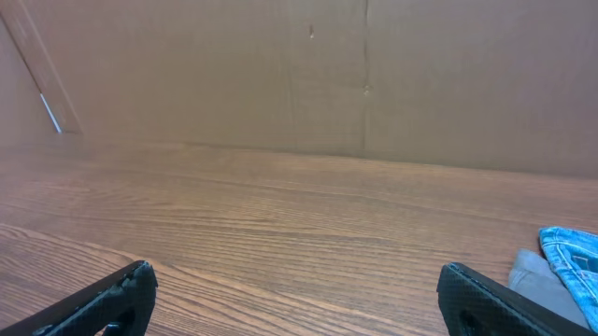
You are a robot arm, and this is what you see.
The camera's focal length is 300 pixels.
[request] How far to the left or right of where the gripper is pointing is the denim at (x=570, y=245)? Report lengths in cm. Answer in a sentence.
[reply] The TCP must translate sideways to align with the denim at (x=570, y=245), by 30.2 centimetres to the right.
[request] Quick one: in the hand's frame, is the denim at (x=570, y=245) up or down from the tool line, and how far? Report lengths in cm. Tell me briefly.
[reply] It's 14.6 centimetres down.
